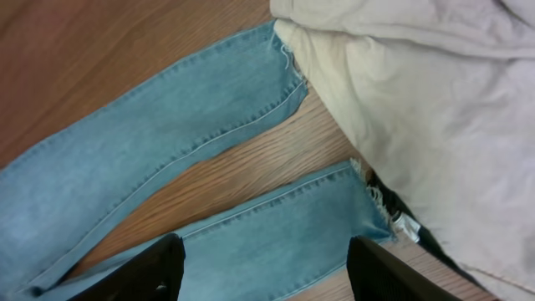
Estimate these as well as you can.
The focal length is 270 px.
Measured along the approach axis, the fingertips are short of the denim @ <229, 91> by 31.3 cm.
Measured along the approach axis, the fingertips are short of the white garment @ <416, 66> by 24.4 cm.
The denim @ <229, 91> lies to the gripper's left.
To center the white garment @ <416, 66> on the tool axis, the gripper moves 16.9 cm right and 3.0 cm up.
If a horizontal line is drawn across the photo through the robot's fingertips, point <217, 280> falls below it.
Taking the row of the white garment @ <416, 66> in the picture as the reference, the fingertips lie below it.
